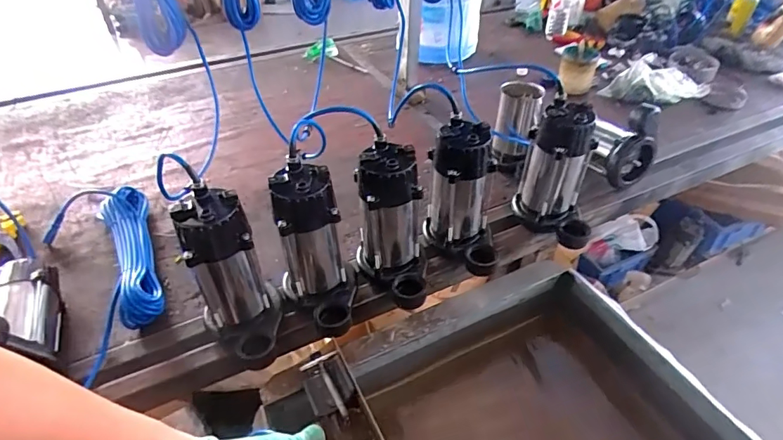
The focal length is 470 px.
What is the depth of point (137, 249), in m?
0.832
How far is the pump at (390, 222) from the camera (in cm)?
74.3
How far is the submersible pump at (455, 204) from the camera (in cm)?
80.6
